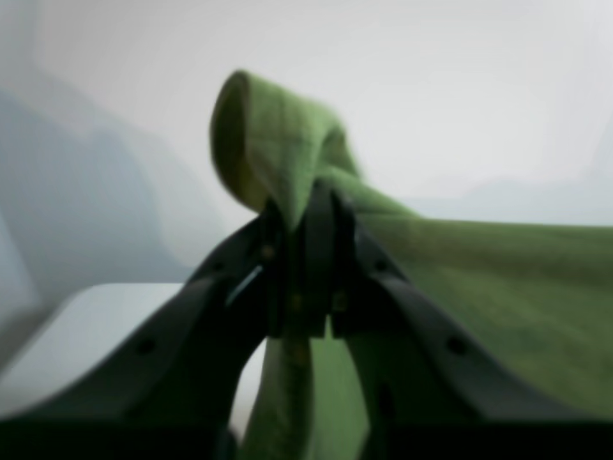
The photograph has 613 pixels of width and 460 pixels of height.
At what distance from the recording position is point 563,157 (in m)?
0.529

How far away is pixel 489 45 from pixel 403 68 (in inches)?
4.52

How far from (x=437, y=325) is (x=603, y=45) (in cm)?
60.3

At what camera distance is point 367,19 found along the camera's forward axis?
0.444 meters

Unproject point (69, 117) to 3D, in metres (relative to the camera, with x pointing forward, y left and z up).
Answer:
(0.492, 0.338, 0.160)

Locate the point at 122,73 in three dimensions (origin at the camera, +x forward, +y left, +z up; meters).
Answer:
(0.465, 0.248, 0.211)

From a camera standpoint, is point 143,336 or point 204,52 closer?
point 143,336

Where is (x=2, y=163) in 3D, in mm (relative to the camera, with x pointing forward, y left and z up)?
(525, 467, 102)

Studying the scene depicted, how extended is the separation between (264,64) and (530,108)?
1.252 ft

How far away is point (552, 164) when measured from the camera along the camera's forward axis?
21.02 inches

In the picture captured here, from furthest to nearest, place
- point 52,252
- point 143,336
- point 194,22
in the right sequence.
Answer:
1. point 52,252
2. point 194,22
3. point 143,336

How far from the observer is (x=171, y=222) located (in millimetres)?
576

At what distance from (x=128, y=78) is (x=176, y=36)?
0.294 feet

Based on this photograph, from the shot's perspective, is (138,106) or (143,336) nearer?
(143,336)

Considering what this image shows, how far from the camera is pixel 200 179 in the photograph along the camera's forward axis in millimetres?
543

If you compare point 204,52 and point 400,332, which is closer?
point 400,332

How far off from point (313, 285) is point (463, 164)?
0.512m

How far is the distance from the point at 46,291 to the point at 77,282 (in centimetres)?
7.0

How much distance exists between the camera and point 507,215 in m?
0.571

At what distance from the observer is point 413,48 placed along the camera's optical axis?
1.511 feet

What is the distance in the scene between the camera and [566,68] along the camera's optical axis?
1.556ft

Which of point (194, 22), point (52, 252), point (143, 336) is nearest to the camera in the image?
point (143, 336)

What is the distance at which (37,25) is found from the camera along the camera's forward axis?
1.423 ft
